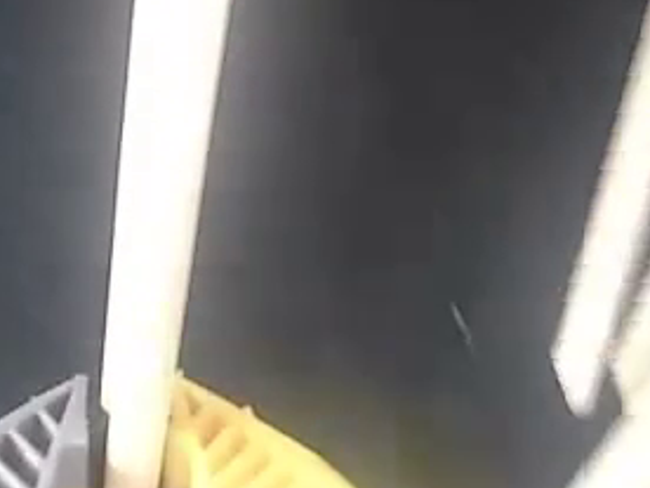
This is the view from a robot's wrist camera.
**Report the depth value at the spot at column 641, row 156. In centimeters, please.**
about 23.1 cm

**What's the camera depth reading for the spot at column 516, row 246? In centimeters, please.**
about 23.5 cm

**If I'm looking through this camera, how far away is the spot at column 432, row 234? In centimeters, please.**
about 23.9 cm

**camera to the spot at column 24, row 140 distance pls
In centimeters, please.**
about 25.7 cm

